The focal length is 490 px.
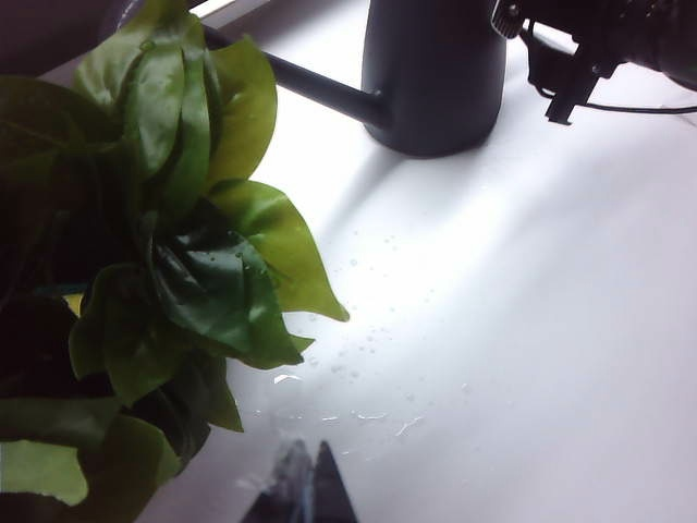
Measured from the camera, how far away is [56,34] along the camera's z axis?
522 millimetres

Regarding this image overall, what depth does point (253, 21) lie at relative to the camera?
62.5 centimetres

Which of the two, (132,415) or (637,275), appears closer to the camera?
(132,415)

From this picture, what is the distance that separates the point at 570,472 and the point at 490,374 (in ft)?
0.263

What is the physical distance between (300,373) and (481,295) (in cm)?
15.9

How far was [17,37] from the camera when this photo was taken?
0.500 m

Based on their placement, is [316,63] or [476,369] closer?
[476,369]

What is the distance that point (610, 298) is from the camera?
0.393m

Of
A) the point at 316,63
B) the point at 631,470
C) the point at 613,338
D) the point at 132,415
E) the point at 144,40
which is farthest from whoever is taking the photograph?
the point at 316,63

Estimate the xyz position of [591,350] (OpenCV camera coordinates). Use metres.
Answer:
(0.175, 0.066, 0.372)

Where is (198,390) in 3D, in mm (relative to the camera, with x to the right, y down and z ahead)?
(-62, 50, 194)

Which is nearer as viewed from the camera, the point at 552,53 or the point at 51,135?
the point at 51,135

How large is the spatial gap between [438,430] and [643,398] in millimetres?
147

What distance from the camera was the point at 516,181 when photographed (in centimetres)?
46.1

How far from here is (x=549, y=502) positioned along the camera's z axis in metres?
0.323

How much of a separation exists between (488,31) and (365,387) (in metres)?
0.298

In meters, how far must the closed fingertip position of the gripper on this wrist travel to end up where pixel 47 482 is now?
0.065

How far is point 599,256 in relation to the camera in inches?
16.25

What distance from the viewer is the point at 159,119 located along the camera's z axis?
0.594 feet

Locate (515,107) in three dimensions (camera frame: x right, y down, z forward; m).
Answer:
(0.162, -0.160, 0.511)

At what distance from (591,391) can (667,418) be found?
50 millimetres

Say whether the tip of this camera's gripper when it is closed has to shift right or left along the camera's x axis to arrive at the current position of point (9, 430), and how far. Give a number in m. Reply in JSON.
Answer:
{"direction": "left", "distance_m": 0.082}

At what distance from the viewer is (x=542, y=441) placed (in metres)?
0.342

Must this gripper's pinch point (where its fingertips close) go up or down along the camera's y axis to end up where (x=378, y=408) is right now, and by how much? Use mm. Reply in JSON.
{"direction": "down", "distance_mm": 69}

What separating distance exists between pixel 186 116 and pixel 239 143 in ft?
0.076

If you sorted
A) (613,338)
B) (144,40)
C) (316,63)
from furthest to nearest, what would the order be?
1. (316,63)
2. (613,338)
3. (144,40)

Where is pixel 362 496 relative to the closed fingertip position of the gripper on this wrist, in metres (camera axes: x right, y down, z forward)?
(0.012, 0.119, 0.239)
